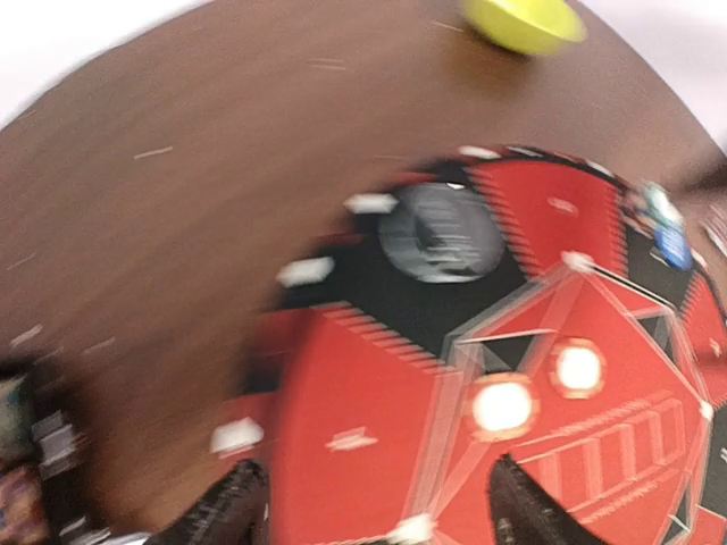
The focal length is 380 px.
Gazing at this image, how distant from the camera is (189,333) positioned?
183 mm

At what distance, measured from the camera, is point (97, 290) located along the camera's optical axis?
177mm

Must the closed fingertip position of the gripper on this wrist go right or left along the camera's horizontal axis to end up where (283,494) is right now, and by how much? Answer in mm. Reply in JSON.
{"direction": "left", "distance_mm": 46}

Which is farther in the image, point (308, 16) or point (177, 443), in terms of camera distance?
point (308, 16)

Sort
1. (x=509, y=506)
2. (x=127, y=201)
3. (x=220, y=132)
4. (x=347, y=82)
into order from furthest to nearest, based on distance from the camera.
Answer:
(x=347, y=82) > (x=220, y=132) > (x=127, y=201) > (x=509, y=506)

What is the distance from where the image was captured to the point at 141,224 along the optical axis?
0.19 metres

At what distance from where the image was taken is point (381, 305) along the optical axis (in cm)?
20.8

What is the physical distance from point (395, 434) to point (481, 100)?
255 mm

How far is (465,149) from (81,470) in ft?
1.03

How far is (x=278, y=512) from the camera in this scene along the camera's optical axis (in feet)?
0.54

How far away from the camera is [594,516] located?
196 mm

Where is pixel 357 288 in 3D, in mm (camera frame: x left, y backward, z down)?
(9, -208, 3)

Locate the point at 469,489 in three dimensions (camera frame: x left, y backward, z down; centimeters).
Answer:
(-5.3, -18.7, 11.4)

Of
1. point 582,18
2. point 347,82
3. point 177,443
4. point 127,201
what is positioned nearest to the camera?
point 177,443

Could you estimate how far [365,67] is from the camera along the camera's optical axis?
0.860 ft

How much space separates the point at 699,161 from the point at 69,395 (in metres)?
0.66

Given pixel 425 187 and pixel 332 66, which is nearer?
pixel 425 187

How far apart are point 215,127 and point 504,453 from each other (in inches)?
10.60

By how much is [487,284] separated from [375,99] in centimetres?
15.2

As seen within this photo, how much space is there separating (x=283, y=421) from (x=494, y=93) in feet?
0.96

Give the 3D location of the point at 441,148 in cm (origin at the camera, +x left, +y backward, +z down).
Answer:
(-4.6, -25.2, -9.4)

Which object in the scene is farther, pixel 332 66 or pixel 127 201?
pixel 332 66

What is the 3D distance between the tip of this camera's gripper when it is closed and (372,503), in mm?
103

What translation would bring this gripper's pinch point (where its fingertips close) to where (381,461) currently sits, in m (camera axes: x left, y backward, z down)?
(-0.003, -0.090, 0.039)

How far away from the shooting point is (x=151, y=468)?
0.16 meters

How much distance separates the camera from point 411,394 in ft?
0.65

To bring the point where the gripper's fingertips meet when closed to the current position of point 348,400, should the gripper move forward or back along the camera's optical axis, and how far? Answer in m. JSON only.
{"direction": "forward", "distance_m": 0.096}
